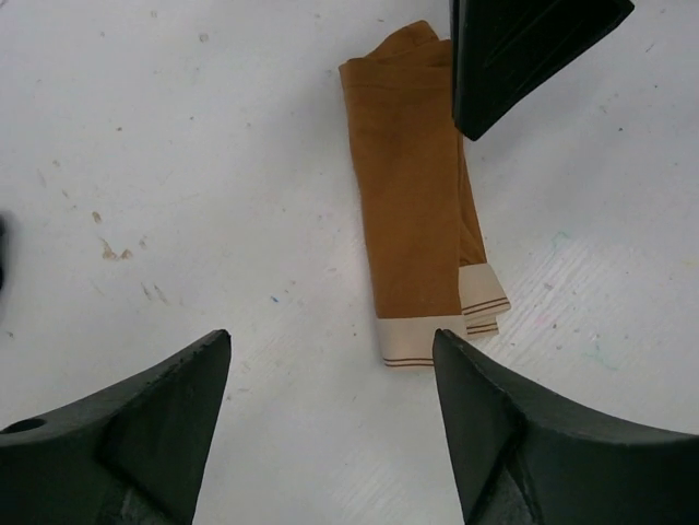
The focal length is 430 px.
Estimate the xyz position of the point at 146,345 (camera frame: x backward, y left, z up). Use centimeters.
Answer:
(-30.9, 15.3, -5.8)

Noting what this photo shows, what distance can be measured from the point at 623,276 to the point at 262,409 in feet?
0.916

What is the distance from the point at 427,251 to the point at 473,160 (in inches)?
3.38

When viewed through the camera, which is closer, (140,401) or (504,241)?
(140,401)

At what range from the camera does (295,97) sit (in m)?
0.326

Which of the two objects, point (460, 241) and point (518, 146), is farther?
point (518, 146)

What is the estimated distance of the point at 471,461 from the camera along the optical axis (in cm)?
10.7

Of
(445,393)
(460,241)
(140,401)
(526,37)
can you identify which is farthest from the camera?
(460,241)

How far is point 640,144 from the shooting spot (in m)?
0.319

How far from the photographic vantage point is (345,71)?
31.1cm

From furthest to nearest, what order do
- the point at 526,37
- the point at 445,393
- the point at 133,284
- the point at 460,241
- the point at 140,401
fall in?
the point at 133,284, the point at 460,241, the point at 526,37, the point at 445,393, the point at 140,401

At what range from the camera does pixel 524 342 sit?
30.5 cm

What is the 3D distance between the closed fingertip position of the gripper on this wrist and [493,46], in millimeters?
141

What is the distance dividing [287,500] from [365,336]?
0.415 ft

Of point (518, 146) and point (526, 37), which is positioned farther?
point (518, 146)

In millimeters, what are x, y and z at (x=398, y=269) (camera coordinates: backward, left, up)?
(-289, -28, -2)

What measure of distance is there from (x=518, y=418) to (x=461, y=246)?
22.0cm

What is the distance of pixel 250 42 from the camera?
331 mm

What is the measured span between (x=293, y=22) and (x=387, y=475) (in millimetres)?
347

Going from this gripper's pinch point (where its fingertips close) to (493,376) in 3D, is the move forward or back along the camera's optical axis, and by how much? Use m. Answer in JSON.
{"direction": "back", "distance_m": 0.048}

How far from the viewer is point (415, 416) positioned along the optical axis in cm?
30.1

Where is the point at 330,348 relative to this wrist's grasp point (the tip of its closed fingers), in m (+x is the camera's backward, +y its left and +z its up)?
(-0.158, 0.011, -0.035)

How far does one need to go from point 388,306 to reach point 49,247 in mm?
258

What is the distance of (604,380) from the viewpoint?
0.302m

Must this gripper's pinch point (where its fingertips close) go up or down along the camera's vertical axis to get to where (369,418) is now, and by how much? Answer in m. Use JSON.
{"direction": "down", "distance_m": 0.083}

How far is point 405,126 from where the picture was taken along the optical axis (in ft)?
0.993

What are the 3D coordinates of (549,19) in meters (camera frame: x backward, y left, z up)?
(-0.173, -0.079, 0.101)
